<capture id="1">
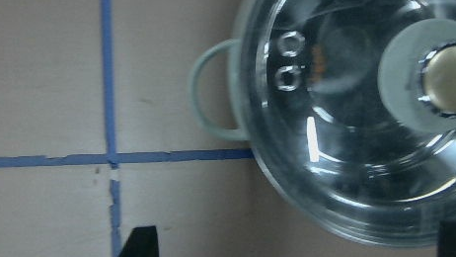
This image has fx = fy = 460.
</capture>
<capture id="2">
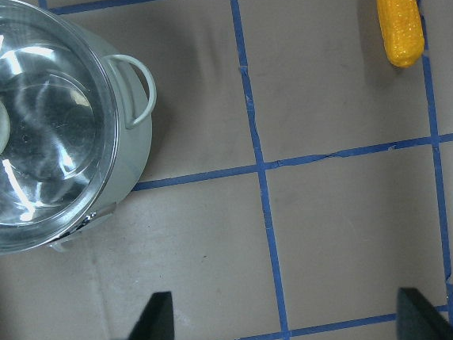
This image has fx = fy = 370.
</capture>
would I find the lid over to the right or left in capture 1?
Right.
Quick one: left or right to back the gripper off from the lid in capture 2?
Right.
